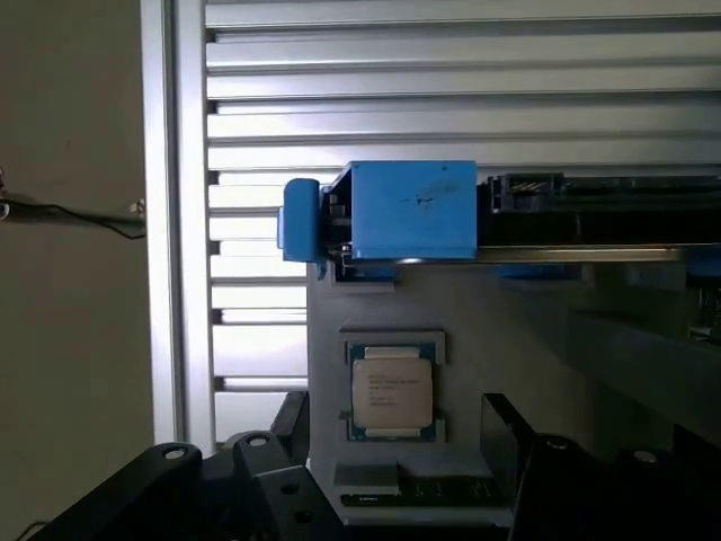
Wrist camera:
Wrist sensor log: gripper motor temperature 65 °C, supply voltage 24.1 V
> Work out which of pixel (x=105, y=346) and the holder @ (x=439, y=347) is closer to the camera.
the holder @ (x=439, y=347)
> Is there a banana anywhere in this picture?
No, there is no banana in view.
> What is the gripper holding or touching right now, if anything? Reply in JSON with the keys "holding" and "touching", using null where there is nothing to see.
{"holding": null, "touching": null}
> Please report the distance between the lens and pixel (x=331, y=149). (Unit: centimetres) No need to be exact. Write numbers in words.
twenty-five centimetres
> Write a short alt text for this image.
Robot gripper above computer parts
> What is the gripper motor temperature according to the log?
The gripper motor temperature is 65 °C.
